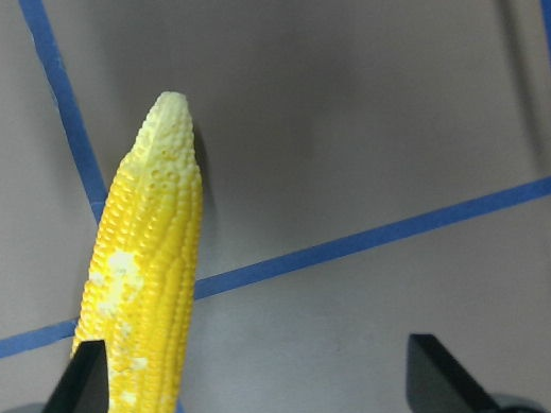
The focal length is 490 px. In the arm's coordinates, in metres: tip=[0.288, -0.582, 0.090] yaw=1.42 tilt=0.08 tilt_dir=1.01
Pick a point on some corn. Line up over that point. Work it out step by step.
Corn: at (138, 296)
Going straight down, the gripper lands at: (227, 256)
Gap right in the picture ≈ -0.042 m
Gap up in the picture ≈ -0.002 m
Picture right, in the arm's axes = (cos(yaw), sin(yaw)) = (cos(1.42), sin(1.42)) = (0.150, 0.989)
Picture up, in the arm's axes = (-sin(yaw), cos(yaw)) = (-0.989, 0.150)
Move = gap right × picture right + gap up × picture up = -0.042 × (0.150, 0.989) + (-0.002) × (-0.989, 0.150) = (-0.004, -0.042) m
Goal = tip + move = (0.288, -0.582) + (-0.004, -0.042) = (0.284, -0.624) m
Length of the move = √((-0.004)² + (-0.042)²) = 0.042 m
Lined up before the move (within 0.02 m)? 0.042 ≥ 0.02, so no
